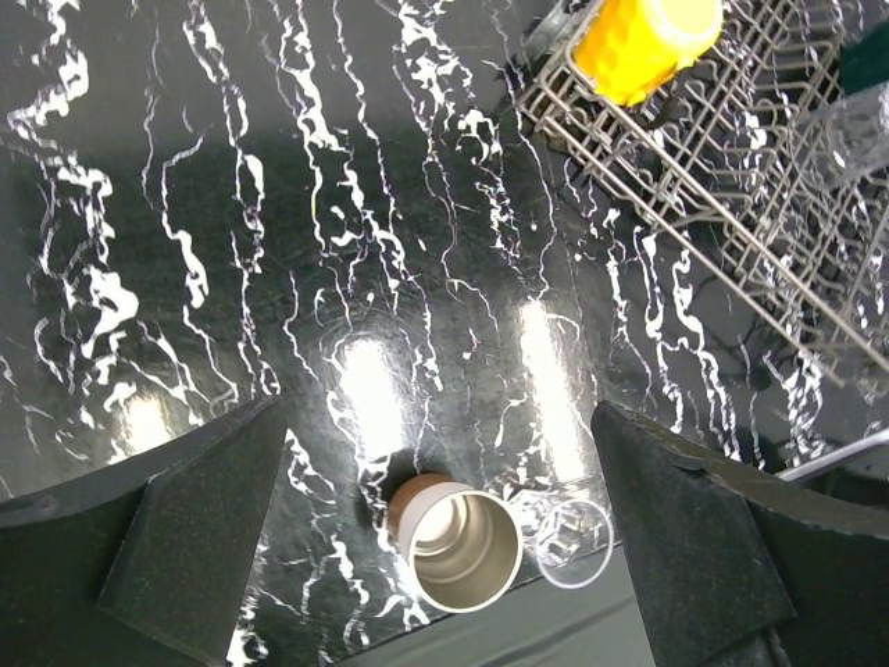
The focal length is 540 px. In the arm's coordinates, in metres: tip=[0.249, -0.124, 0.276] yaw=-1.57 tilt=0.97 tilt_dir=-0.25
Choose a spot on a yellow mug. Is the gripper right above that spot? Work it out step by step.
Yellow mug: at (641, 42)
Where the gripper would land: (321, 384)
Gap right in the image ~ 0.223 m
Gap up in the image ~ 0.264 m
Image right, in the arm's axes = (cos(yaw), sin(yaw)) = (cos(-1.57), sin(-1.57)) = (0.001, -1.000)
Image up, in the arm's axes = (-sin(yaw), cos(yaw)) = (1.000, 0.001)
Move = gap right * image right + gap up * image up = 0.223 * (0.001, -1.000) + 0.264 * (1.000, 0.001) = (0.264, -0.223) m
Goal = tip + move = (0.249, -0.124) + (0.264, -0.223) = (0.513, -0.347) m
Distance to move = sqrt(0.264**2 + (-0.223)**2) = 0.346 m
Lined up (within 0.02 m)? 0.346 >= 0.02, so no
